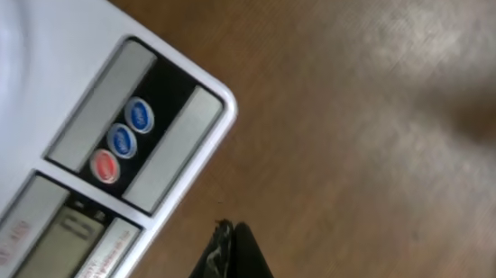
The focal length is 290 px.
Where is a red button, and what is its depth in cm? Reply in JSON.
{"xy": [105, 166], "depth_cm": 13.6}
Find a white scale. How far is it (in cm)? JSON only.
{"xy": [92, 117], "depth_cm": 13.2}
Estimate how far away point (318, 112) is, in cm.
16.6
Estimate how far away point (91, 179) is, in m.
0.135
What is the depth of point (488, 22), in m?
0.175
